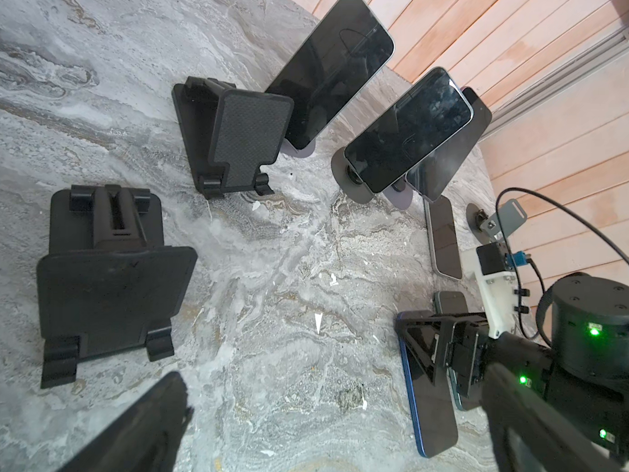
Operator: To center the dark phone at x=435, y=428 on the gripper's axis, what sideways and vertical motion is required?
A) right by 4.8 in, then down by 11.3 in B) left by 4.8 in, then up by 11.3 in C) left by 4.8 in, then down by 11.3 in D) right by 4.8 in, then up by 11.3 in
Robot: A
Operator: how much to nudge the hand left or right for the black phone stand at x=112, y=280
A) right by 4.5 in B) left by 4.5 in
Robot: B
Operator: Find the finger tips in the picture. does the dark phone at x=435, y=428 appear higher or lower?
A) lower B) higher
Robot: A
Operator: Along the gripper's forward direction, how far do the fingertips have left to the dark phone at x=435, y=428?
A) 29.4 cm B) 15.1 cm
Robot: B
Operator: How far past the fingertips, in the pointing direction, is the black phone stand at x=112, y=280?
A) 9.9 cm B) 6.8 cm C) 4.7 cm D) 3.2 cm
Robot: B
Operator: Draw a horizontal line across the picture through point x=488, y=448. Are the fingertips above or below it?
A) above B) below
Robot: A
